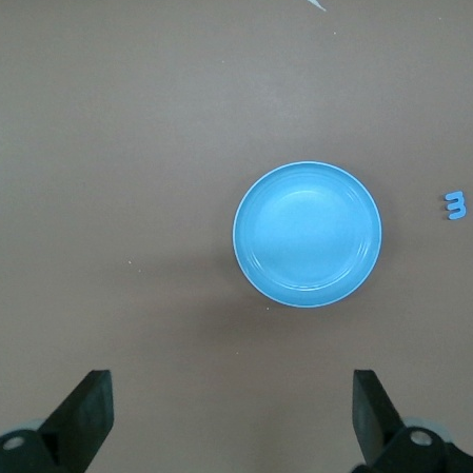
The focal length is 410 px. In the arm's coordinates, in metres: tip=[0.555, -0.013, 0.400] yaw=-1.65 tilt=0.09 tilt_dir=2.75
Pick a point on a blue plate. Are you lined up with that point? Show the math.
Blue plate: pixel (306, 230)
Going straight down, the gripper lands at: (259, 220)
Error right in the picture ≈ 0.063 m
Error up in the picture ≈ -0.014 m
Picture right, in the arm's axes = (cos(yaw), sin(yaw)) = (cos(-1.65), sin(-1.65)) = (-0.079, -0.997)
Picture up, in the arm's axes = (-sin(yaw), cos(yaw)) = (0.997, -0.079)
Move = error right · picture right + error up · picture up = 0.063 · (-0.079, -0.997) + (-0.014) · (0.997, -0.079) = (-0.019, -0.062) m
Target = tip + move = (0.555, -0.013) + (-0.019, -0.062) = (0.536, -0.075) m
Distance to move = √((-0.019)² + (-0.062)²) = 0.065 m
Lined up (within 0.02 m)? 0.065 ≥ 0.02, so no
